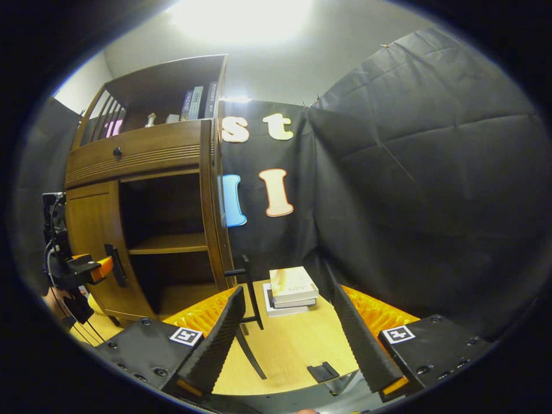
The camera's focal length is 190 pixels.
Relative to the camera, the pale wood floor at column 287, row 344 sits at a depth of forty-five centimetres.
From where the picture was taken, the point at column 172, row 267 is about eighty-one centimetres away.
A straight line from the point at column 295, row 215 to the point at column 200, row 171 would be one hundred eight centimetres long.
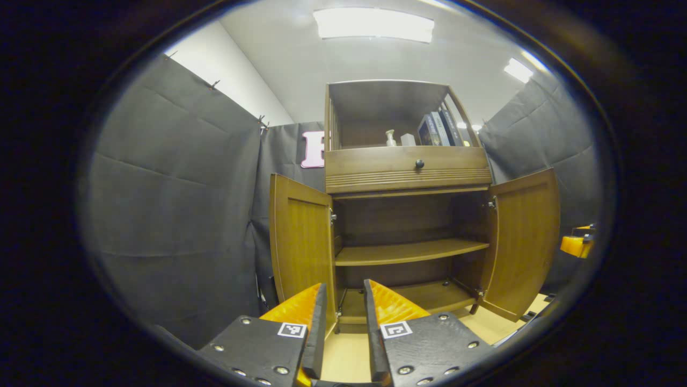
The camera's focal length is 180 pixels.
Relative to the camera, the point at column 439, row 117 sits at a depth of thirty-seven centimetres.
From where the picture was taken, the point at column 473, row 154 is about thirty centimetres away.
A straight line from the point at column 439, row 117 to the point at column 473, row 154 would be fifteen centimetres long.
